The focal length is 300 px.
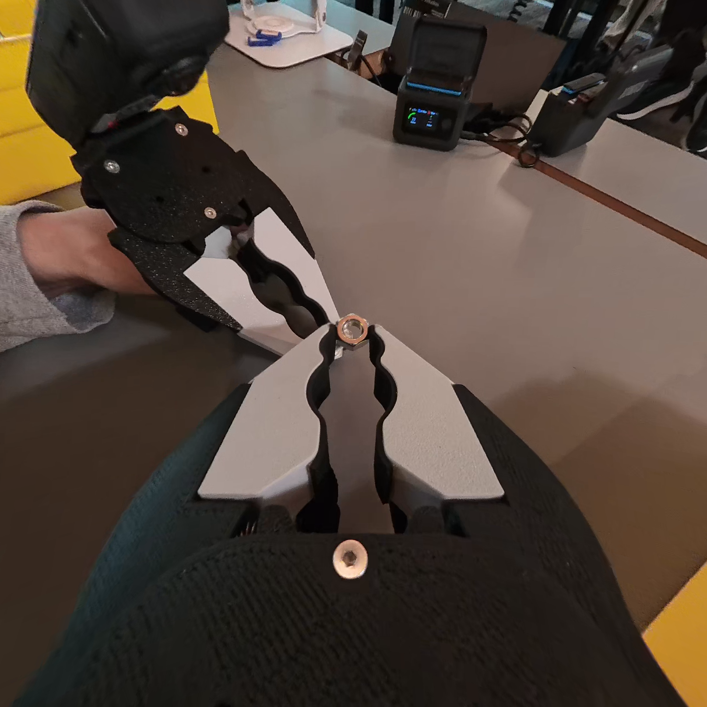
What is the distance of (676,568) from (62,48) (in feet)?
1.132

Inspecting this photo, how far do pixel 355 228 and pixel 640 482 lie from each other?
0.281 m

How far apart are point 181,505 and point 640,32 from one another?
394.2cm

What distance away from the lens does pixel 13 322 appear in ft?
0.622

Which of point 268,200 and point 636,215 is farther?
point 636,215

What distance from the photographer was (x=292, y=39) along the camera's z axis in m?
0.466

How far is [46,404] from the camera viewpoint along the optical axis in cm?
19.4

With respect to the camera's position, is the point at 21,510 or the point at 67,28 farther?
the point at 21,510

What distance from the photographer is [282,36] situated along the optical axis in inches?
18.13

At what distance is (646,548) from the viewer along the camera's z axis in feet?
0.547

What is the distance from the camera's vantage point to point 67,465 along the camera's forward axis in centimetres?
17.7

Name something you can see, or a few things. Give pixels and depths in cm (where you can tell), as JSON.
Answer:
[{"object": "grey table", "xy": [459, 267], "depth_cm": 26.2}, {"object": "white tray", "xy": [287, 42], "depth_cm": 46.1}, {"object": "silver hex nut", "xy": [352, 330]}]

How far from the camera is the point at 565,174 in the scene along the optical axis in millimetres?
332

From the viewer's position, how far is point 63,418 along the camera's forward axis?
191 mm

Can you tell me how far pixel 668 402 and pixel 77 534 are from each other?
38.0cm

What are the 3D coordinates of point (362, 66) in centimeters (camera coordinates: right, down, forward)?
(1.5, -44.9, 46.4)

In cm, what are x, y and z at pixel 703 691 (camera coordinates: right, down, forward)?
(16.4, 15.8, 13.9)

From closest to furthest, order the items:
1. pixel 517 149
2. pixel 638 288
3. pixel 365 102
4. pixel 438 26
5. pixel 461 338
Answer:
1. pixel 461 338
2. pixel 638 288
3. pixel 438 26
4. pixel 517 149
5. pixel 365 102
